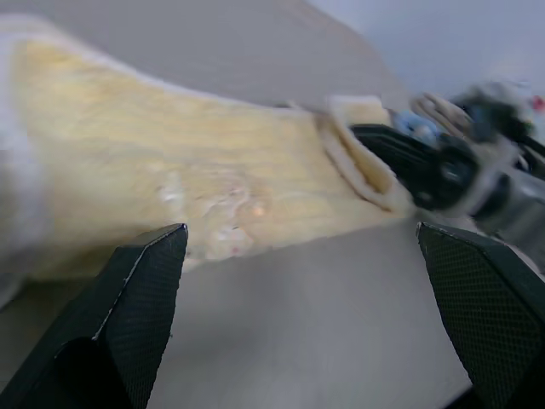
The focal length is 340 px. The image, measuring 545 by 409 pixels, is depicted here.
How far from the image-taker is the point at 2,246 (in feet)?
0.29

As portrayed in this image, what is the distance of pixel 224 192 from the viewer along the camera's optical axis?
0.536 ft

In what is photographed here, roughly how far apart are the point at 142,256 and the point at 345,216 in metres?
0.18

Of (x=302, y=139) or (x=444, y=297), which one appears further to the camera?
(x=302, y=139)

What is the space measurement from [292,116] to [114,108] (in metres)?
0.15

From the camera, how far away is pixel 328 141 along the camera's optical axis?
26.5 centimetres

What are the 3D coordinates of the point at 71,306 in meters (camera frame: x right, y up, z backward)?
(-0.037, -0.019, -0.062)

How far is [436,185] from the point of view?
0.26 metres

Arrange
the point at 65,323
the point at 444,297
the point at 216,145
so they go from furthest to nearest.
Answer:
1. the point at 216,145
2. the point at 444,297
3. the point at 65,323

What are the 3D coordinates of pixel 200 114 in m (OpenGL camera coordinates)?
(-0.042, 0.053, -0.193)

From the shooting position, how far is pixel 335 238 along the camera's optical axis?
0.701 feet

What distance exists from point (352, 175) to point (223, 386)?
181 mm

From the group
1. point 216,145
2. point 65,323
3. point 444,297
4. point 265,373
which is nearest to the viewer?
point 65,323

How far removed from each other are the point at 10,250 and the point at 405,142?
0.25m

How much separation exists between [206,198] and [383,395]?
0.419 feet

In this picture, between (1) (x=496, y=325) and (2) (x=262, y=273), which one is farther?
(2) (x=262, y=273)

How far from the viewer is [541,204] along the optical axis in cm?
24.7

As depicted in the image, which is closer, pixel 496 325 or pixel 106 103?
pixel 496 325

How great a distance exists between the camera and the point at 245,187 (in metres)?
0.18

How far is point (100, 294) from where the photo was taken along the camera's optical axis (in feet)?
0.21

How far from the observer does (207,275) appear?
0.14 meters

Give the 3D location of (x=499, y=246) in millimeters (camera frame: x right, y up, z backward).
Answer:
(51, -9, -75)

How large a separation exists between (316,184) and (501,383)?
17.3 cm
